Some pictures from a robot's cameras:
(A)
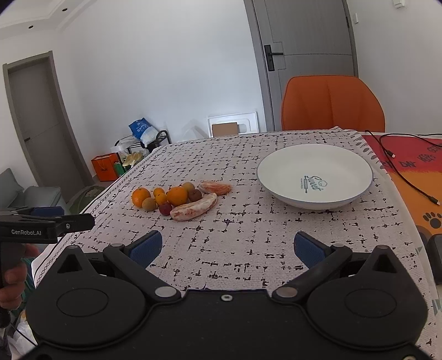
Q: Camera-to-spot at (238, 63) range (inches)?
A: Its depth is about 60.9 inches.
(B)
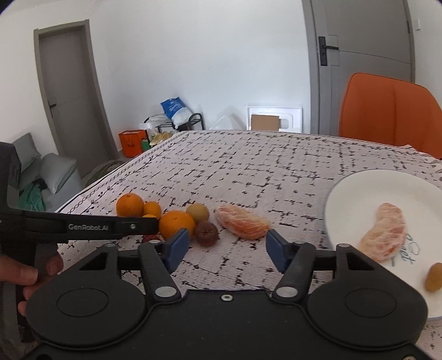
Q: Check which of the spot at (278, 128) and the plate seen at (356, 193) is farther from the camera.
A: Probably the spot at (278, 128).
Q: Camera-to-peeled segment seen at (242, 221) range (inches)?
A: That's 8.1 inches.
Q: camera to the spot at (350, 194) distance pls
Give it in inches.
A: Estimated at 8.0 inches.
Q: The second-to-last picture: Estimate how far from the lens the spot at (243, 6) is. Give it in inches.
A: Depth: 49.2 inches.
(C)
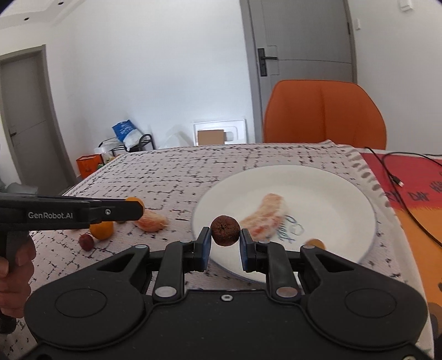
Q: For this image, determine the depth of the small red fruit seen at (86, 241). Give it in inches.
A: Depth: 9.1 inches.
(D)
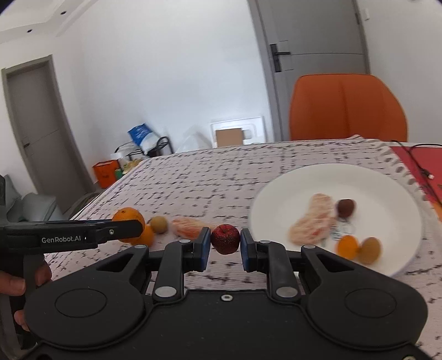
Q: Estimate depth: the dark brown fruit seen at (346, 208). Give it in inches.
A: It's about 8.5 inches away.
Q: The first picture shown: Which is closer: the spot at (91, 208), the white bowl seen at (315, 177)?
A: The white bowl seen at (315, 177) is closest.
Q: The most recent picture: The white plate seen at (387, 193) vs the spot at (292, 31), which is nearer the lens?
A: The white plate seen at (387, 193) is closer.
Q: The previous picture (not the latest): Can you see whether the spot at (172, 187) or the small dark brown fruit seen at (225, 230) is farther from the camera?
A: That's the spot at (172, 187).
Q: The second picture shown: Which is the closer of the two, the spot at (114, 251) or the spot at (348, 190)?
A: The spot at (114, 251) is nearer the lens.
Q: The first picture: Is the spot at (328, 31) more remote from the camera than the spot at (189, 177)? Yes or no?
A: yes
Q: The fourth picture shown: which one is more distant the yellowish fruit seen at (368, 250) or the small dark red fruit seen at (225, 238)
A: Looks like the yellowish fruit.
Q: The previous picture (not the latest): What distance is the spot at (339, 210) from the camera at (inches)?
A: About 8.8 inches.
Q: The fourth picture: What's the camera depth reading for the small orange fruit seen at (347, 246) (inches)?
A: Approximately 5.9 inches.
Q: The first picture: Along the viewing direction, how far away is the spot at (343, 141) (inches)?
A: Maybe 18.3 inches.
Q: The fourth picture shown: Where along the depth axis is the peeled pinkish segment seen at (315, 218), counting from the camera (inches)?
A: That's 8.4 inches.
